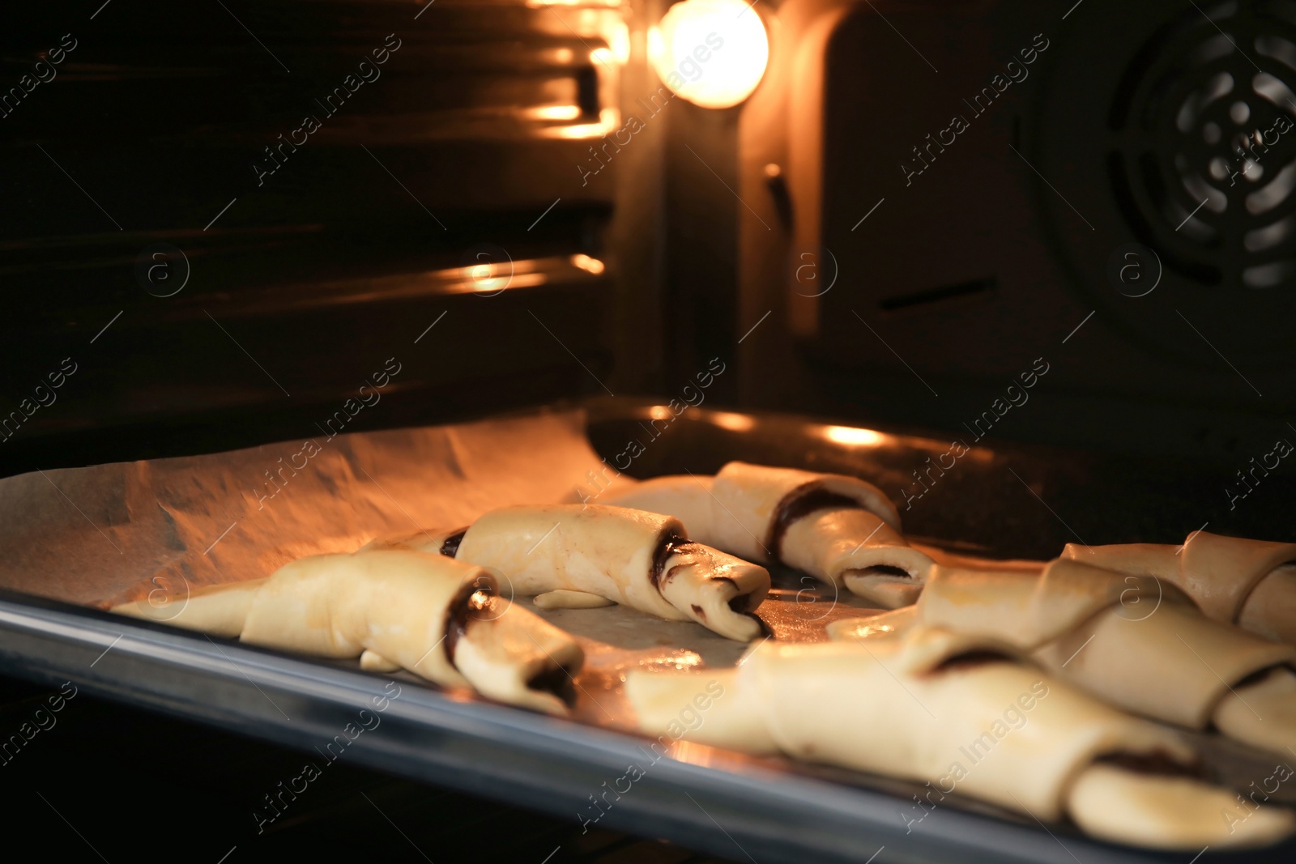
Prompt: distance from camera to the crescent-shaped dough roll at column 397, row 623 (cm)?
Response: Roughly 45.5 centimeters from the viewpoint.

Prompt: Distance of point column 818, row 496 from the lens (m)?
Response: Around 0.558 meters.

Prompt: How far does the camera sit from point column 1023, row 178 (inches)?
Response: Around 23.5 inches.

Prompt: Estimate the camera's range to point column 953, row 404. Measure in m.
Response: Depth: 0.635 meters.

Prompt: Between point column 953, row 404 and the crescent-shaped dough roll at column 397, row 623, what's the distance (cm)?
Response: That's roughly 25.1 centimeters.

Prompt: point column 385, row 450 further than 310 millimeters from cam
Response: Yes

